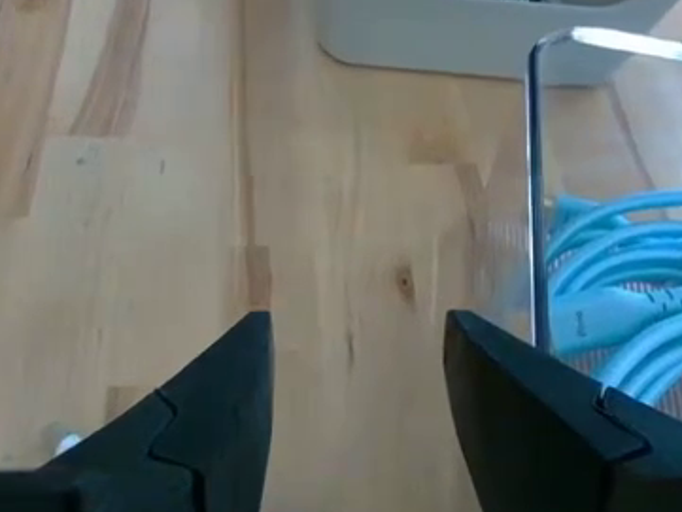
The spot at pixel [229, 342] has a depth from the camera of 0.092 metres.
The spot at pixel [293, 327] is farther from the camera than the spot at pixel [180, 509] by 0.212 metres.
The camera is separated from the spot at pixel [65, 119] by 0.304 metres.
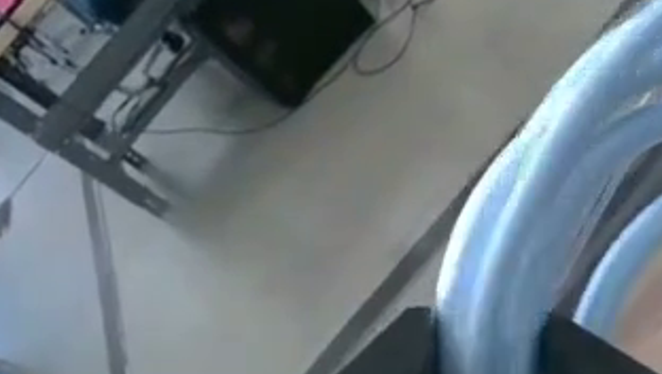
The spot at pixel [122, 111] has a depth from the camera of 3.209 metres.
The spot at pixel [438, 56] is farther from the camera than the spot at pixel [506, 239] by 2.157 metres.
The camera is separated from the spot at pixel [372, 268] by 1.847 metres.
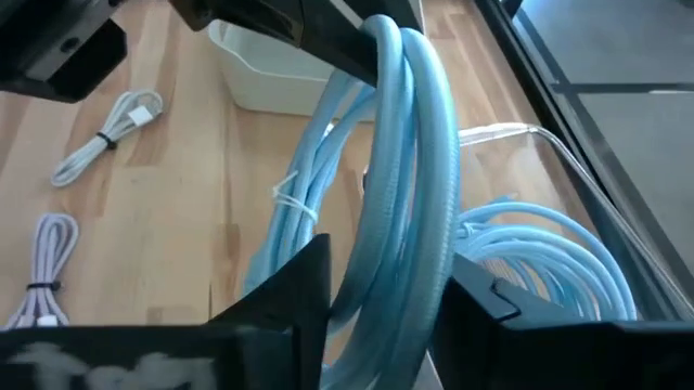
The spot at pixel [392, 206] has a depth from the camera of 0.085 metres.
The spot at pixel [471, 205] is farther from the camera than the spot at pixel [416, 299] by 0.266 metres.
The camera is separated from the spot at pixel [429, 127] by 0.081 metres.
